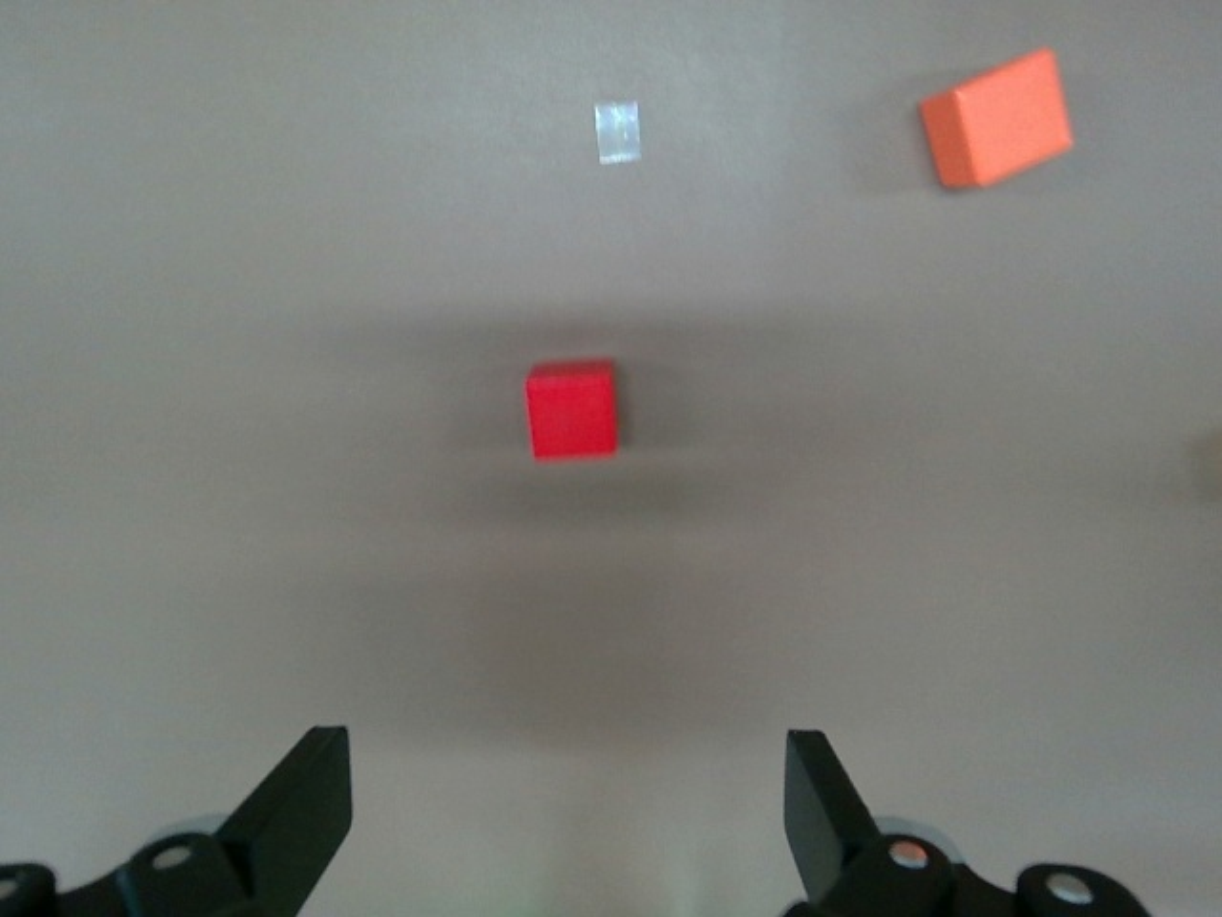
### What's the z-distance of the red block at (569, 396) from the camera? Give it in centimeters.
41.7cm from the camera.

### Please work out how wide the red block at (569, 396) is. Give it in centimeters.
Probably around 5.1cm.

